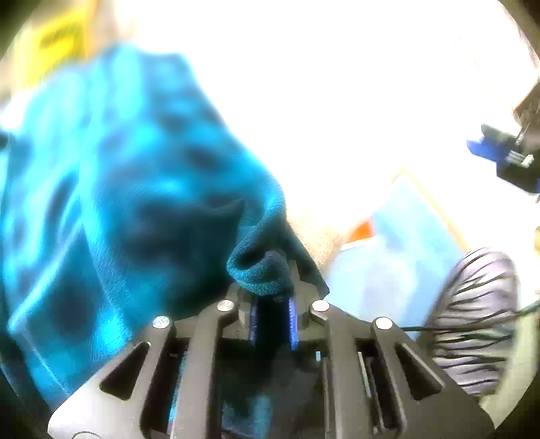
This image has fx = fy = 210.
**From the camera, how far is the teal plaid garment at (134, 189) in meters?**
0.106

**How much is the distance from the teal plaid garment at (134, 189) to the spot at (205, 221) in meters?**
0.050

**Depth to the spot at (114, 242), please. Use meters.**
0.090

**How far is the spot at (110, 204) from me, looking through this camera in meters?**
0.098

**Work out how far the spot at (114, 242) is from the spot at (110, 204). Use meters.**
0.025

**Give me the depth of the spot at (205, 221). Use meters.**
0.117

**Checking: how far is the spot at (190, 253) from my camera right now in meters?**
0.109

